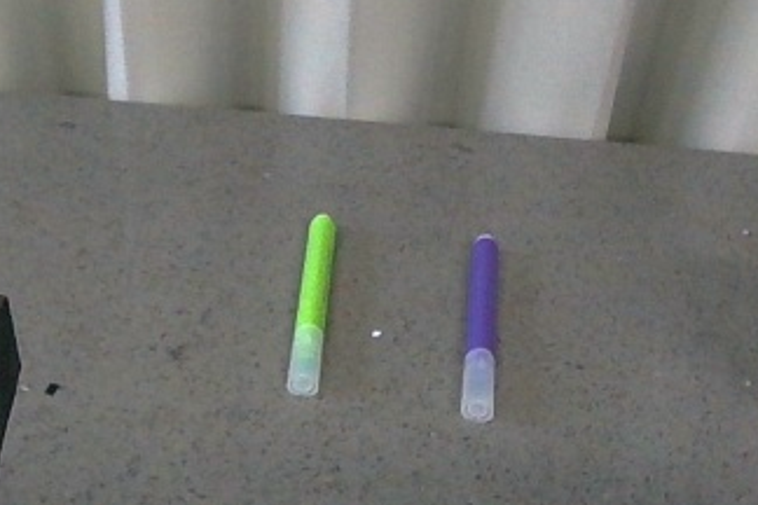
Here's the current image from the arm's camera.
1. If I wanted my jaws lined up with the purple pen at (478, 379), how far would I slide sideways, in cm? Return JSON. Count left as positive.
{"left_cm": -8.0}
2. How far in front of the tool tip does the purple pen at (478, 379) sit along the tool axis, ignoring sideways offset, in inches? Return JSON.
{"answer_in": 10.2}
